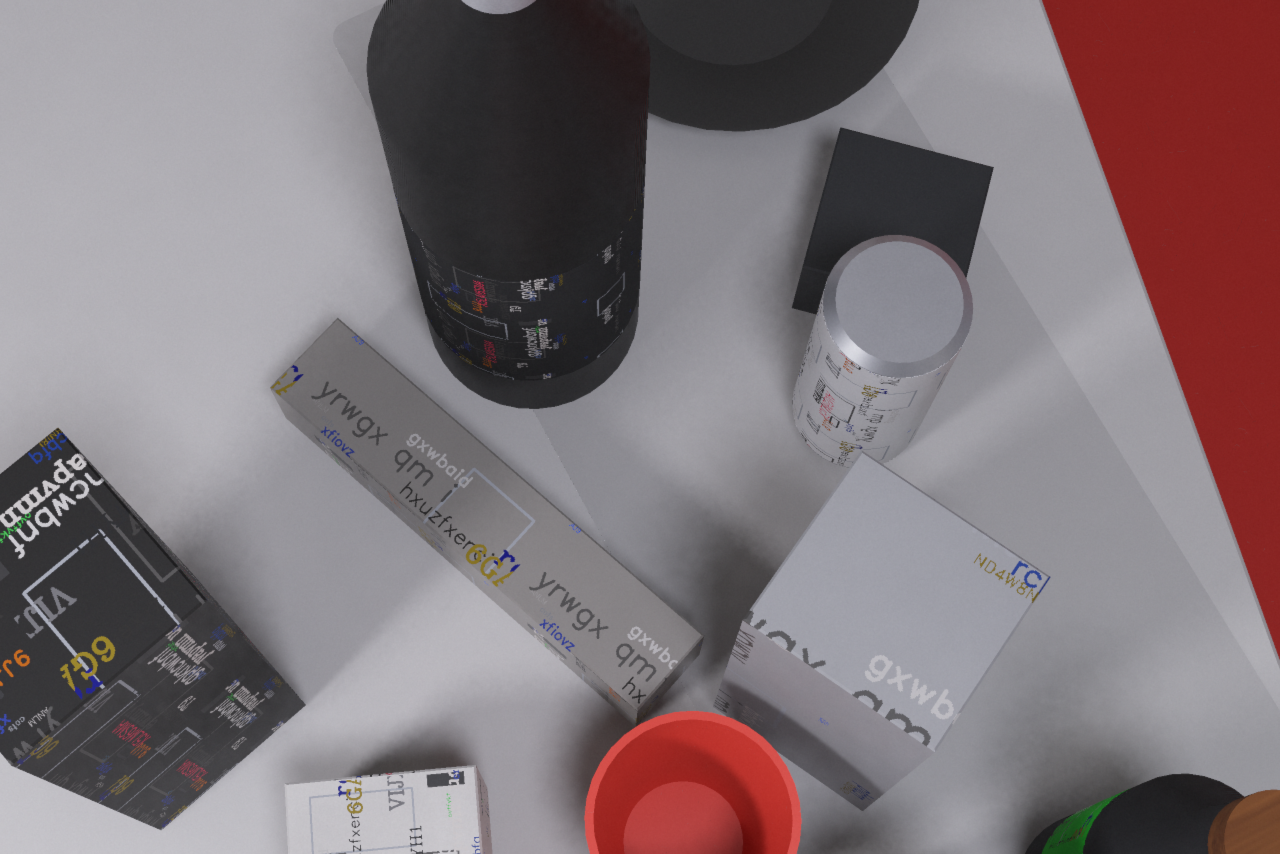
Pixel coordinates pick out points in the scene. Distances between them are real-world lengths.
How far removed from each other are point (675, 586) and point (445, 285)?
17.3cm

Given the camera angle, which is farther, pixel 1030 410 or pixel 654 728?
pixel 1030 410

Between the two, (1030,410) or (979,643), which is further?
(1030,410)

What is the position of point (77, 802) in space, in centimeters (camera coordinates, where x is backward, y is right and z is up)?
(-81.9, -21.9, -14.6)

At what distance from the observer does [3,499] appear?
0.630 m

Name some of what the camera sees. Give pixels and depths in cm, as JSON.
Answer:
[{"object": "box", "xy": [117, 649], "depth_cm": 61.8}]

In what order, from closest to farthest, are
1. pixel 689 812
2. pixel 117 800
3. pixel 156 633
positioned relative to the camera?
1. pixel 156 633
2. pixel 117 800
3. pixel 689 812

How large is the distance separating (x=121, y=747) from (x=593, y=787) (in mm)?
160

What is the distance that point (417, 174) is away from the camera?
652mm

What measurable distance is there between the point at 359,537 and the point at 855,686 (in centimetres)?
27.3

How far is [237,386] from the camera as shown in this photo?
866mm

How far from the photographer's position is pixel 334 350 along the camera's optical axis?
82.3 cm

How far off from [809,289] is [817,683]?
9.14 inches

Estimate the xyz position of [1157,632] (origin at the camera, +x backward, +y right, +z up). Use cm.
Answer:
(-84.4, 20.7, -8.2)

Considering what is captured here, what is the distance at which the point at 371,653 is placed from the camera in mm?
837

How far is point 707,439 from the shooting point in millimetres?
863

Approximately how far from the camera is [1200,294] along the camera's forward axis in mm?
1644

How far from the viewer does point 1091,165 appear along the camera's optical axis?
899mm
